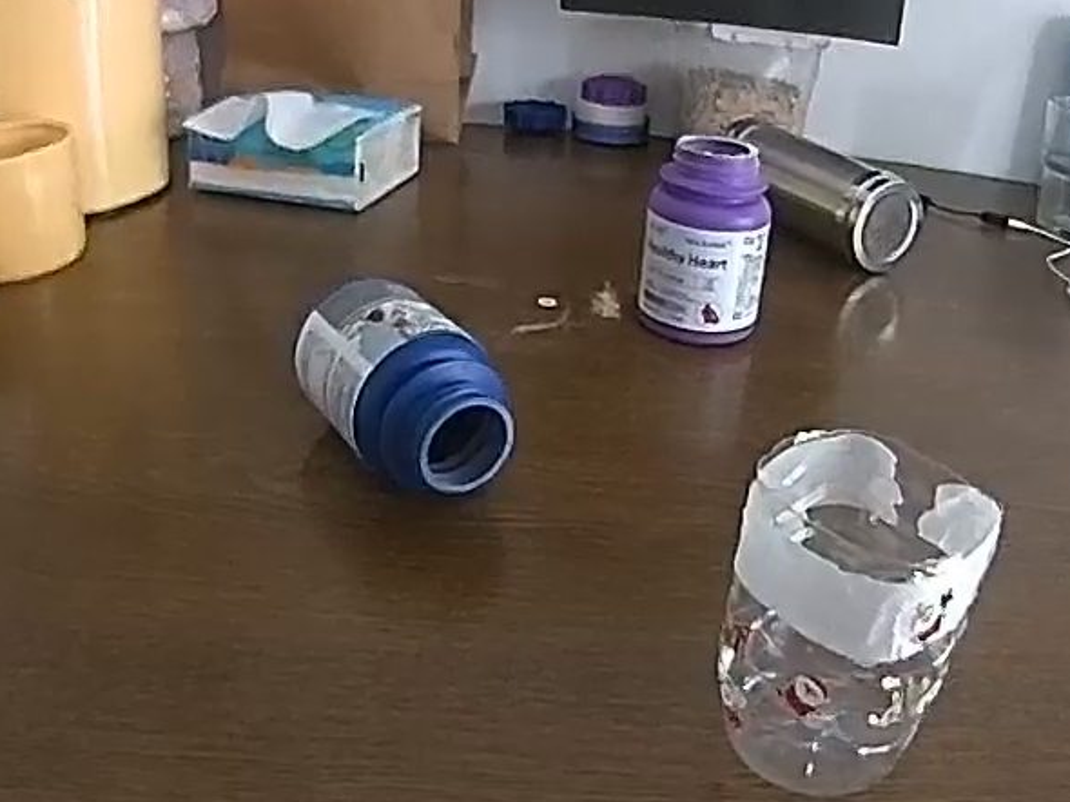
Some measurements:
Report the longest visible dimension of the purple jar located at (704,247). 10.7 cm
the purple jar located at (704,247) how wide 6.4 cm
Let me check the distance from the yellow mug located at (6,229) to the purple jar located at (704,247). 39.3 cm
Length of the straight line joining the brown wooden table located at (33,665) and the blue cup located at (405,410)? 16.0 cm
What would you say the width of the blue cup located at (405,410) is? 6.3 cm
